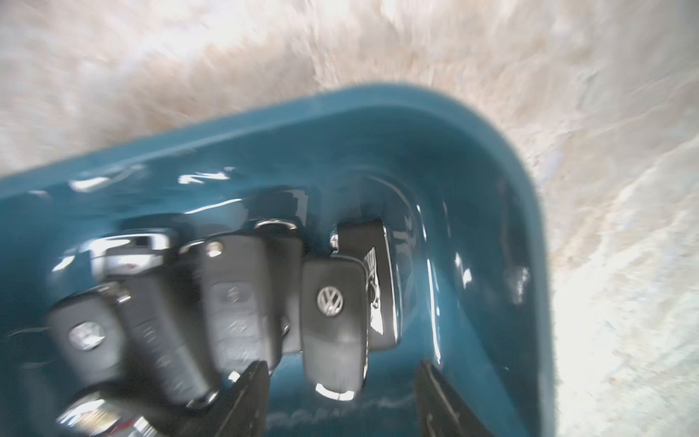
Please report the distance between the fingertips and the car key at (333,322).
0.023 m

